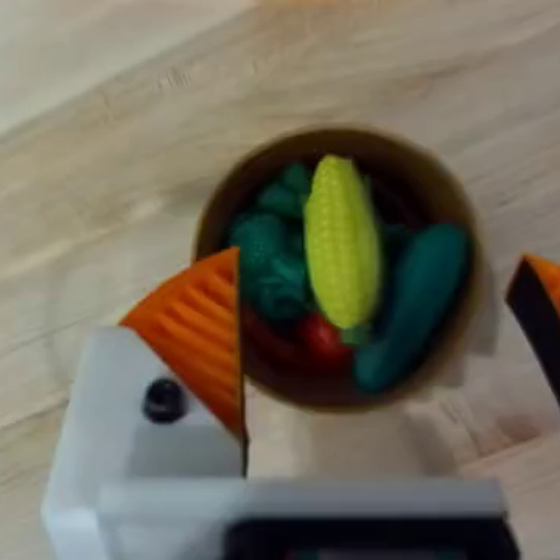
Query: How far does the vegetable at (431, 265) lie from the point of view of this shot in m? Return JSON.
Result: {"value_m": 0.262}
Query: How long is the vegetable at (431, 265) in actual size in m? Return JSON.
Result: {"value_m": 0.087}
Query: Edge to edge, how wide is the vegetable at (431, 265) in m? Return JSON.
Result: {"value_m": 0.027}
